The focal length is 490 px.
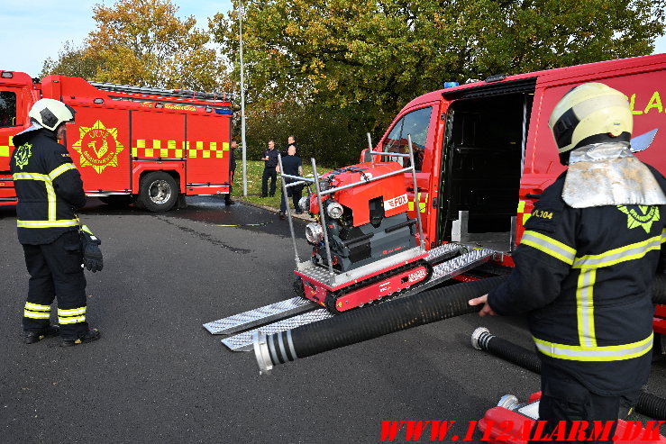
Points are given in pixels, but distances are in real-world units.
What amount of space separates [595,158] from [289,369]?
8.57 feet

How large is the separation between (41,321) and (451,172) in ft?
13.8

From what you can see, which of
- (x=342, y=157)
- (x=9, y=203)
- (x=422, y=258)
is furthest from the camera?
(x=342, y=157)

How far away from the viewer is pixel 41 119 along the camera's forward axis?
3.89 m

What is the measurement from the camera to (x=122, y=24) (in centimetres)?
3475

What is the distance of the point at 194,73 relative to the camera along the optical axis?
2825 centimetres

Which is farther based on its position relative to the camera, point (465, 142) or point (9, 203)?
point (9, 203)

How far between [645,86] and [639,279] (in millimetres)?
2383

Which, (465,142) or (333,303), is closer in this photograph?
(333,303)

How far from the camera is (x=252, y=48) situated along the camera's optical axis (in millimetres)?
19688

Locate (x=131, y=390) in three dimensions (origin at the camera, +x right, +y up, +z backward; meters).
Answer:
(-1.36, -1.13, -3.31)

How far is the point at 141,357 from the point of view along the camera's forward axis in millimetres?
3828

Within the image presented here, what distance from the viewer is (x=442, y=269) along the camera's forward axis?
4.85m

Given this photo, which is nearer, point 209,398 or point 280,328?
point 209,398

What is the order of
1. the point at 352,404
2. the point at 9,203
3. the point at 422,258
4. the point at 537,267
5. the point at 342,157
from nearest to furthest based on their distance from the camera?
1. the point at 537,267
2. the point at 352,404
3. the point at 422,258
4. the point at 9,203
5. the point at 342,157

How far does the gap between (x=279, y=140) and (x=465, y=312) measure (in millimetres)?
31345

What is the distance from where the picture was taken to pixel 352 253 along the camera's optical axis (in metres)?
4.45

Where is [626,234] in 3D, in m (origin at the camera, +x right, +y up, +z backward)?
(0.98, -0.04, -1.63)

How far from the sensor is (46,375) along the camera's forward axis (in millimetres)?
3520

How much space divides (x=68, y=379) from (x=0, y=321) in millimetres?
1588

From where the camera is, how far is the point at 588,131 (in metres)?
1.71

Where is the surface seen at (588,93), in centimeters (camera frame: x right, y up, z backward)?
(89, 45, -172)

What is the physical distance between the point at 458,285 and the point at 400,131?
4.12m
